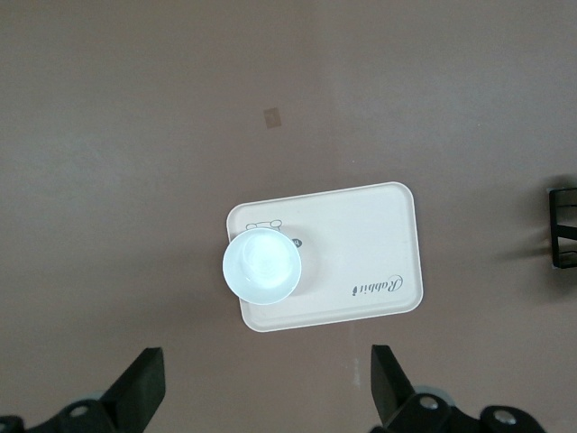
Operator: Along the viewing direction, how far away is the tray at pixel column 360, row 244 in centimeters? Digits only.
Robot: 57.7
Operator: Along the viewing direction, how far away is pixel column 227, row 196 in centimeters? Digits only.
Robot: 57.2
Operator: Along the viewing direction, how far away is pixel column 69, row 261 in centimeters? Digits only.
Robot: 58.8
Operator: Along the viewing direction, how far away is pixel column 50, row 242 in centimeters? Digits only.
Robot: 58.5
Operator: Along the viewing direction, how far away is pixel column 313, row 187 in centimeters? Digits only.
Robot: 56.9
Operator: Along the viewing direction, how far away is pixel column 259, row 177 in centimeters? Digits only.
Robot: 56.8
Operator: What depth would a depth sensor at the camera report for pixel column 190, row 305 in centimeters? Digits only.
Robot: 59.4
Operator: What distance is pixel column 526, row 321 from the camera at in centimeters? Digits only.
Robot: 59.0
